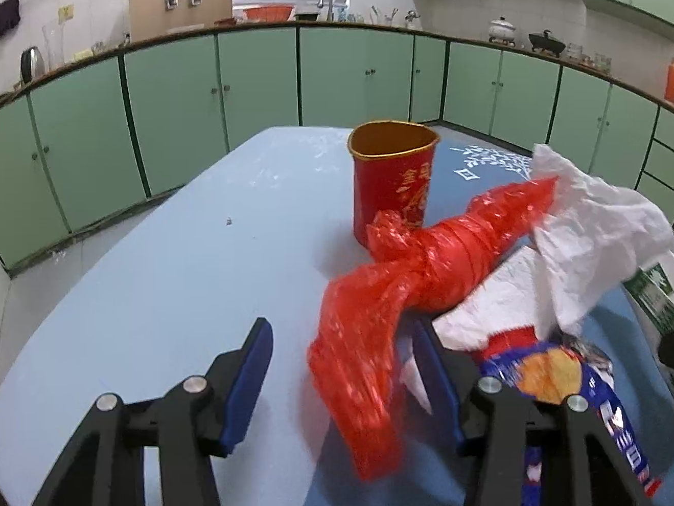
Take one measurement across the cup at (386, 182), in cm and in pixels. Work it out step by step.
Actual size ≈ 5.2 cm
Edges: (353, 185), (430, 179)
Apparent size = √((430 − 353)² + (185 − 179)²) = 77 px
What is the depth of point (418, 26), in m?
2.381
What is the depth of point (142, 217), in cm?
126.4
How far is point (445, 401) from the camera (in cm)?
7.6
